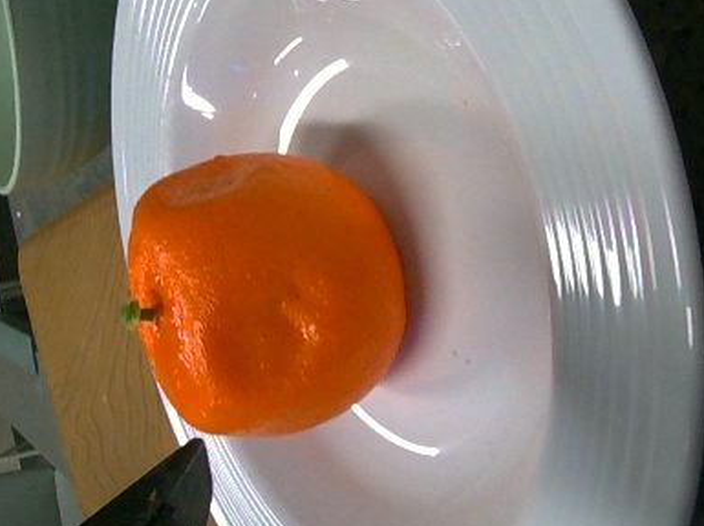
<question>What's the depth to the plate at (406, 21)? I need it in inches. Answer in a sentence.</question>
<answer>By my estimate, the plate at (406, 21) is 6.2 in from the camera.</answer>
<question>Check: the plate at (406, 21) lies to the left of the end effector? Yes or no?</question>
<answer>yes</answer>
<question>Quick one: fingertip distance to the orange? I need it in inches. Answer in a sentence.</question>
<answer>Measured from the fingertips, the orange is 2.9 in away.</answer>
<question>Vertically, in the tool's frame, how far is it from the tool tip's line to the plate at (406, 21)? I need it in inches. Answer in a sentence.</question>
<answer>In the tool frame, the up-or-down offset from the tool line to the plate at (406, 21) is 1.7 in up.</answer>
